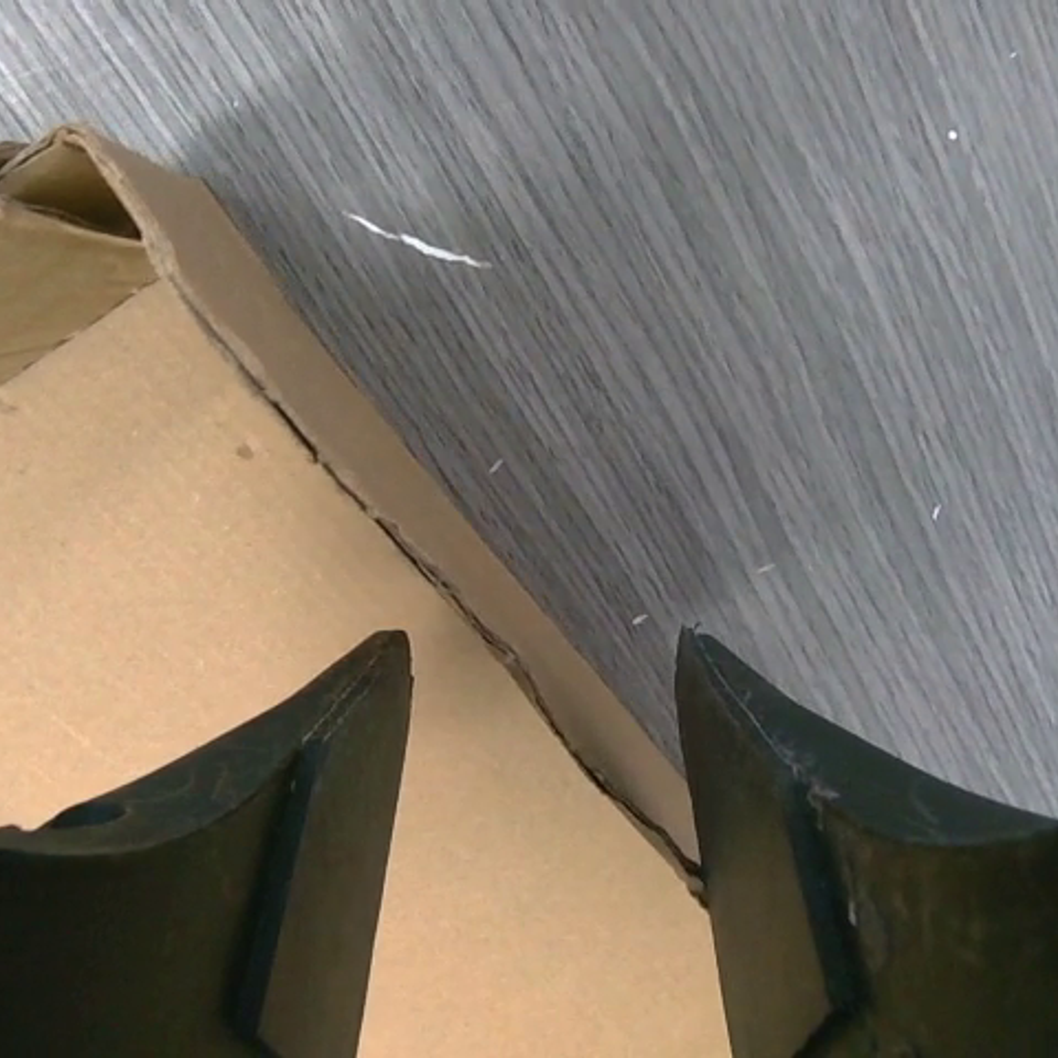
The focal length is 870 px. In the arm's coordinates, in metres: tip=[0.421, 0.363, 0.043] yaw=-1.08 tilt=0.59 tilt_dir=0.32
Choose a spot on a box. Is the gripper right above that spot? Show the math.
Box: at (135, 501)
Spot straight below the gripper: (531, 628)
Error right in the picture ≈ -0.072 m
Error up in the picture ≈ 0.022 m
Picture right, in the arm's axes = (cos(yaw), sin(yaw)) = (cos(-1.08), sin(-1.08)) = (0.471, -0.882)
Picture up, in the arm's axes = (-sin(yaw), cos(yaw)) = (0.882, 0.471)
Move = error right · picture right + error up · picture up = -0.072 · (0.471, -0.882) + 0.022 · (0.882, 0.471) = (-0.015, 0.074) m
New position = tip + move = (0.421, 0.363) + (-0.015, 0.074) = (0.406, 0.437) m
Distance to move = √((-0.015)² + 0.074²) = 0.076 m
Lined up (within 0.02 m)? 0.076 ≥ 0.02, so no
